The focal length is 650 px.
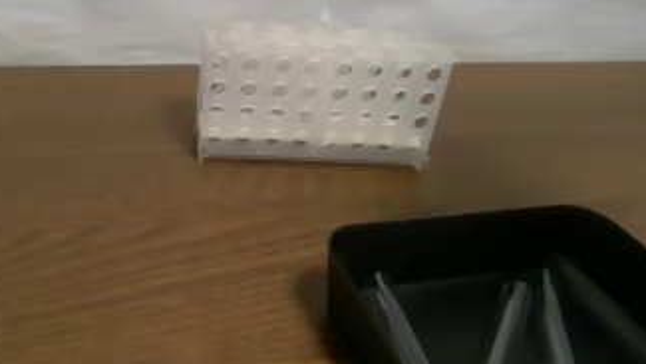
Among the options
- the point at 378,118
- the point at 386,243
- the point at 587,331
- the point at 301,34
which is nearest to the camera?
the point at 386,243

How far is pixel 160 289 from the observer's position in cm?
35.8

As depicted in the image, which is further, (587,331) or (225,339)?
(587,331)

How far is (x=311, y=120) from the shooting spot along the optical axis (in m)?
0.50

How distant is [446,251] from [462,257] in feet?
0.04

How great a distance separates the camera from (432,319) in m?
0.38

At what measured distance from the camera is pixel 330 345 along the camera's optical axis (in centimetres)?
35.1

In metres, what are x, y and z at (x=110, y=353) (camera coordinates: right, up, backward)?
(-0.107, -0.087, -0.313)

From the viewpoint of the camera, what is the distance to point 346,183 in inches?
19.44

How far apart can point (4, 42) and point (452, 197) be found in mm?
414

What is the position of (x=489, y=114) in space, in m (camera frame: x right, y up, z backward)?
(0.153, 0.064, -0.647)

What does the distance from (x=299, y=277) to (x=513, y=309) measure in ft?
0.41

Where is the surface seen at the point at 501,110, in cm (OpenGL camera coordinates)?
(16.7, 6.9, -66.1)

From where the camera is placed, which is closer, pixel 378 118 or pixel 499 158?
pixel 378 118

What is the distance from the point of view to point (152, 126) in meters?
0.52

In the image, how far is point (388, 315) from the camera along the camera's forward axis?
0.37 m

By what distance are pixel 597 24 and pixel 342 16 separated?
0.31m

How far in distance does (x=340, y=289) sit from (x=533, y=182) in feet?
0.86

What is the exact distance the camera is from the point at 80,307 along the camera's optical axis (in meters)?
0.33

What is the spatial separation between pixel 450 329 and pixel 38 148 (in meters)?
0.31

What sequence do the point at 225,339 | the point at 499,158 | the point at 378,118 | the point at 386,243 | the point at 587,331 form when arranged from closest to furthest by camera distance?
1. the point at 225,339
2. the point at 386,243
3. the point at 587,331
4. the point at 378,118
5. the point at 499,158

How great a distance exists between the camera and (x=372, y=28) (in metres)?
0.69

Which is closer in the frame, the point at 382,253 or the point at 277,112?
the point at 382,253
